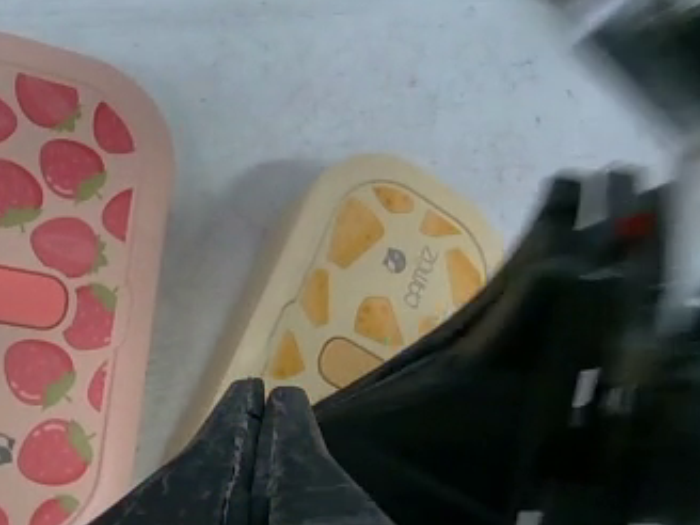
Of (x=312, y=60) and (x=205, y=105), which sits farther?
(x=312, y=60)

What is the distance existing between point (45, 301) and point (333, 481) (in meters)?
0.21

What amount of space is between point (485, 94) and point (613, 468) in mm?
304

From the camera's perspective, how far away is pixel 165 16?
38.2 cm

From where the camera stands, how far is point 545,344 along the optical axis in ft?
0.62

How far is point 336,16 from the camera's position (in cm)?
42.6

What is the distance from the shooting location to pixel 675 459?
0.19 m

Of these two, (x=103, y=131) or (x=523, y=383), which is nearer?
(x=523, y=383)

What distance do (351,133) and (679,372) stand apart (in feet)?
0.83

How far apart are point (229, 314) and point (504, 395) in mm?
184

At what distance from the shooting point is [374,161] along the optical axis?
0.35m

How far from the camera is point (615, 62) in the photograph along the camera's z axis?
0.552 ft

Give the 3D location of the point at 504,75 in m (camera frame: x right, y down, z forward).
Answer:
(0.084, -0.101, 0.468)

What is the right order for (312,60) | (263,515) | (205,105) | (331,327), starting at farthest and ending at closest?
(312,60)
(205,105)
(331,327)
(263,515)

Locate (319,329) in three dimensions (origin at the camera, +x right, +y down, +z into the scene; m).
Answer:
(-0.012, 0.026, 0.325)

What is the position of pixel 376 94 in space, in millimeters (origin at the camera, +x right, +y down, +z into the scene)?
(13, -83, 426)

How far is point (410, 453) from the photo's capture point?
22.9 cm

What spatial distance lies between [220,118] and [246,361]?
0.13 m

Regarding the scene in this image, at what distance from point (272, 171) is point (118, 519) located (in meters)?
0.31

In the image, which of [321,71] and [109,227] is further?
[321,71]

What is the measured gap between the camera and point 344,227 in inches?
13.42

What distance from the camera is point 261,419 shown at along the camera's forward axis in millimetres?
122

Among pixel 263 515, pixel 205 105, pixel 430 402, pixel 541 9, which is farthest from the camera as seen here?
pixel 541 9
